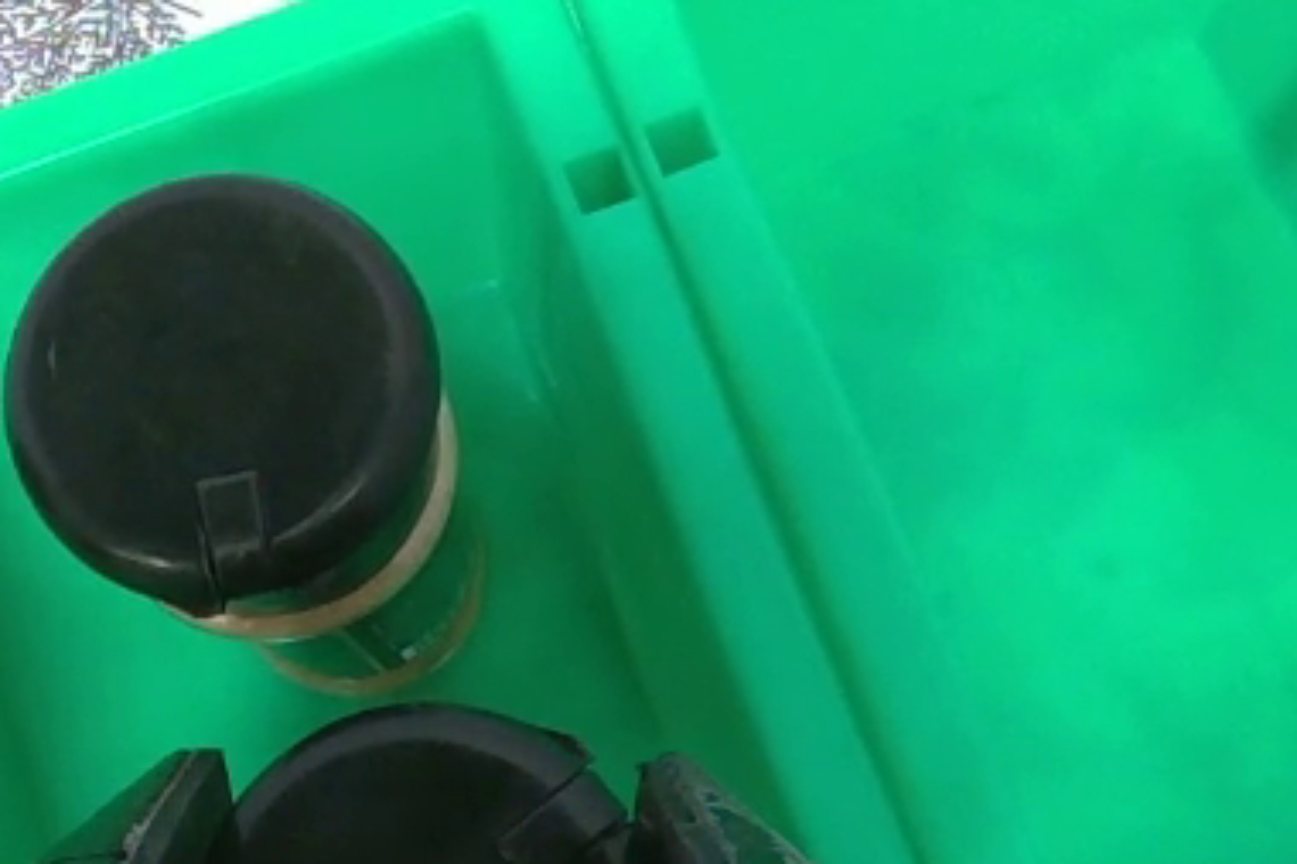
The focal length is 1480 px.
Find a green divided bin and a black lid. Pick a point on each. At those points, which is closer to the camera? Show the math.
Green divided bin: at (1261, 196), depth ≈ 23.5 cm
Black lid: at (226, 367), depth ≈ 13.5 cm
Compare the depths: 13.5 < 23.5
Closer: black lid
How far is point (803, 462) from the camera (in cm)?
15.7
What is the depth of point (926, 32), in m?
0.207
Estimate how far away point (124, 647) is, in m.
0.240
